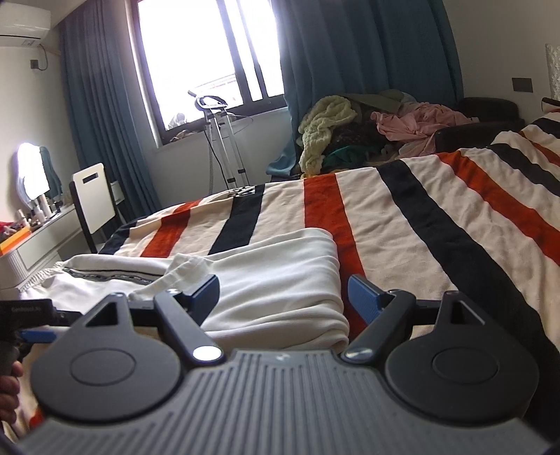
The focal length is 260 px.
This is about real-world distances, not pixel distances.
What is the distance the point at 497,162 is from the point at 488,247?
40.6cm

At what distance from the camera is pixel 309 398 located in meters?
0.043

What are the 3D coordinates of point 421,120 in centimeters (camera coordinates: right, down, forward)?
(74.9, -53.6, 122.4)

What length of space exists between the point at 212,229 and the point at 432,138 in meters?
1.130

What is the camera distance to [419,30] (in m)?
1.369

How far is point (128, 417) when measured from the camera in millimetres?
32

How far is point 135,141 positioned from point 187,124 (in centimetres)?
43.8

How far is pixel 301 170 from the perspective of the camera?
1534mm

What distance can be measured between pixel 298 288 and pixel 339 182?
0.446m

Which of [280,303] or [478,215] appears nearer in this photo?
[280,303]

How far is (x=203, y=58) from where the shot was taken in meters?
1.691

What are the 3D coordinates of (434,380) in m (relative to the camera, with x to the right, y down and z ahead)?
(0.033, 0.036, 0.043)

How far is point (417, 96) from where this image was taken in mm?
1591

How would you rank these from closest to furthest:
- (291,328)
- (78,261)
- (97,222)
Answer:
(291,328) < (78,261) < (97,222)

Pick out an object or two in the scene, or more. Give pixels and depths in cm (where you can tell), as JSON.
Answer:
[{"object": "window", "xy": [210, 60]}, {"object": "striped bedspread", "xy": [438, 217], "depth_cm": 44.9}]

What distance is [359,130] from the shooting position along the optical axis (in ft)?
4.406

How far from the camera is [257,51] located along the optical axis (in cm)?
165.6

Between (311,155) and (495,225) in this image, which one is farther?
(311,155)
